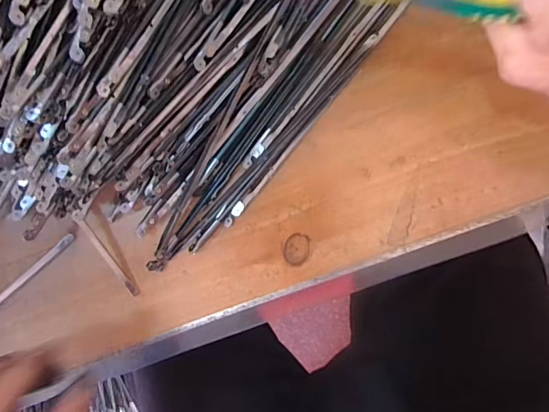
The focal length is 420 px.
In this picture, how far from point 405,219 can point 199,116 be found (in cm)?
14.0

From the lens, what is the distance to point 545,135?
0.26 metres

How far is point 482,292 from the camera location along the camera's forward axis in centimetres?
41.8

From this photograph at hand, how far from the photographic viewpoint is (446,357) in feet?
1.34

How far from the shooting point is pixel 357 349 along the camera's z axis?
41.4cm

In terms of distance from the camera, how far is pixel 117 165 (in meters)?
0.22

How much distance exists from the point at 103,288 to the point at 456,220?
8.98 inches

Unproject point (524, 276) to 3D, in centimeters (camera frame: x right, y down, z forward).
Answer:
(22.0, 6.2, 41.1)

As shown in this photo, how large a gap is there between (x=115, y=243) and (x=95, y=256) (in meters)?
0.02

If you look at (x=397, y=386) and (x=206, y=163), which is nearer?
(x=206, y=163)

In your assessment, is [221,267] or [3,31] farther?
[221,267]

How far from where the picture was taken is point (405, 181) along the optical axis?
10.46 inches

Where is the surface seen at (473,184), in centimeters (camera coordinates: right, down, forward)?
(11.6, -1.3, 26.6)

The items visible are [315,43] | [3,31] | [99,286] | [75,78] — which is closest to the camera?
[3,31]

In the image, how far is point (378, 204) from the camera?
268mm

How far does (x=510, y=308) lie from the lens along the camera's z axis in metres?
0.41

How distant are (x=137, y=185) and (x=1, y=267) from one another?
124 millimetres

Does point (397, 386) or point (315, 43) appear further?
point (397, 386)

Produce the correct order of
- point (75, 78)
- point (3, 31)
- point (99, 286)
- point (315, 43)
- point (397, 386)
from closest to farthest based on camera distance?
point (3, 31) < point (75, 78) < point (315, 43) < point (99, 286) < point (397, 386)

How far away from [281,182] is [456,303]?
24.9 centimetres

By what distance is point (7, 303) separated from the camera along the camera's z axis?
271 mm

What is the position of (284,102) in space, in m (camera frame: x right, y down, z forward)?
(0.005, -0.062, 0.251)

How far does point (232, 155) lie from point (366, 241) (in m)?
0.10
